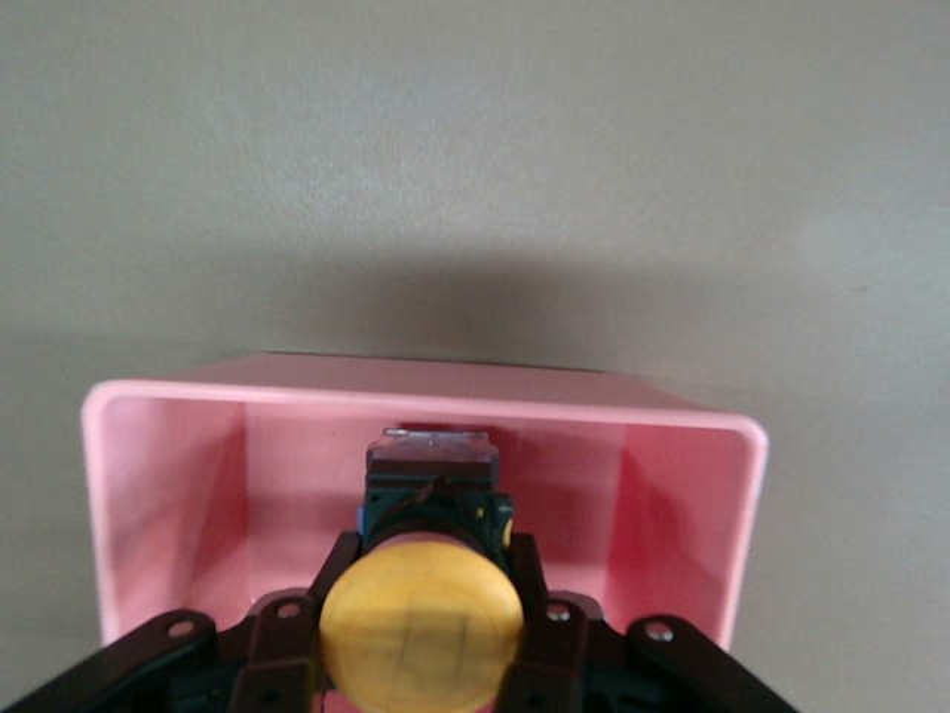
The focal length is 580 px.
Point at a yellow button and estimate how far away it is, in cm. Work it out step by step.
Pixel: (420, 620)
Endpoints: (319, 627), (521, 627)
Size in the image = 521 − 319 = 202 px
Real size ≈ 4.0 cm
Depth = focal length × real size ÷ size in the image = 580 × 4.0 ÷ 202 = 11.5 cm
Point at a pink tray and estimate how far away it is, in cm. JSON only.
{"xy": [226, 467], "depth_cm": 17.8}
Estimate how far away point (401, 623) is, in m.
0.11
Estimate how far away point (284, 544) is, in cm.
20.3
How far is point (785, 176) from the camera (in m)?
0.19
